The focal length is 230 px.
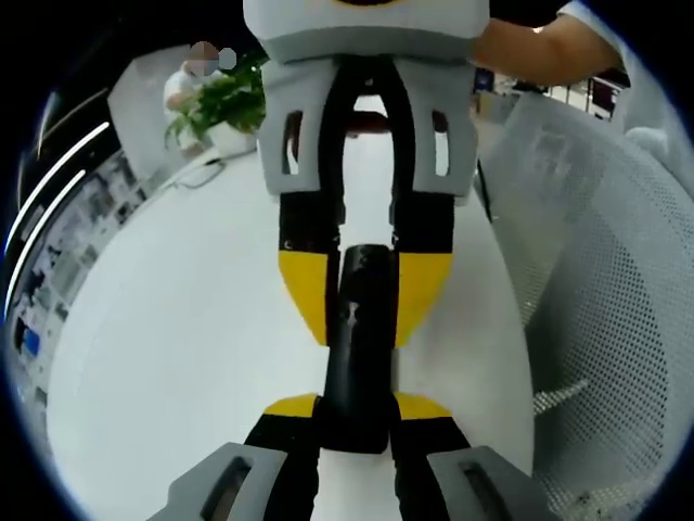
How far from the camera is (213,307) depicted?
188 millimetres

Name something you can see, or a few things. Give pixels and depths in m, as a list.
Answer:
- black remote control (359,347): 0.124 m
- white tabletop (174,358): 0.155 m

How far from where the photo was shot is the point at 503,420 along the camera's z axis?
10.0cm

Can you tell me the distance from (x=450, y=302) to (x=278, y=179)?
0.138 m

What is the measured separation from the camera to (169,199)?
0.481 meters

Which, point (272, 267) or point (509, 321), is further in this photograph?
point (272, 267)

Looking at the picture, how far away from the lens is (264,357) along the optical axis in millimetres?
151

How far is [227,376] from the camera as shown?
143 mm

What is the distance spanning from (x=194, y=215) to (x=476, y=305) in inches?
18.13

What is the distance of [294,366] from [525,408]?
15.8 cm

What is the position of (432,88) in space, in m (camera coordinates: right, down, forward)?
(0.028, -0.073, 0.062)

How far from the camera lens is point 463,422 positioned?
0.106 m

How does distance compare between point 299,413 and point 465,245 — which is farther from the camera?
point 465,245

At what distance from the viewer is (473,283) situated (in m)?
0.166

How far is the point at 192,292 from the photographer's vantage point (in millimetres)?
206

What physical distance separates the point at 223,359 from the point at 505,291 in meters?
0.231

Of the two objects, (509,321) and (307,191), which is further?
(509,321)

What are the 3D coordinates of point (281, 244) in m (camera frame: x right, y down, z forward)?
(-0.031, -0.014, 0.087)
